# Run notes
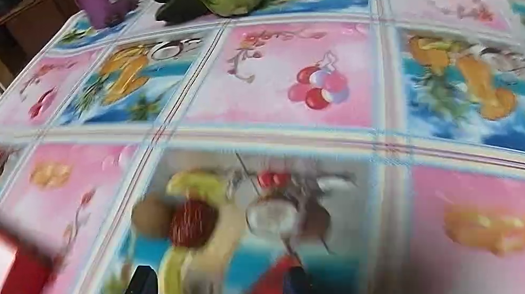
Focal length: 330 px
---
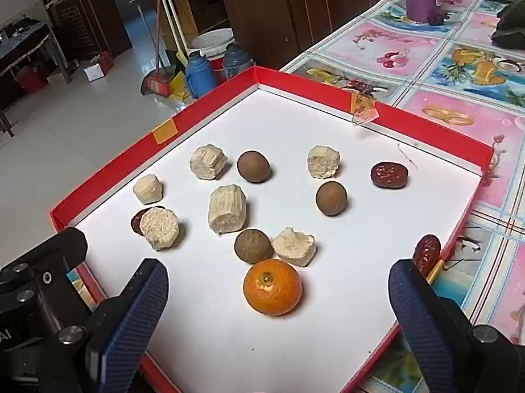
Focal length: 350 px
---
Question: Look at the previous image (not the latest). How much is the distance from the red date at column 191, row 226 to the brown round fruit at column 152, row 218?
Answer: 20 mm

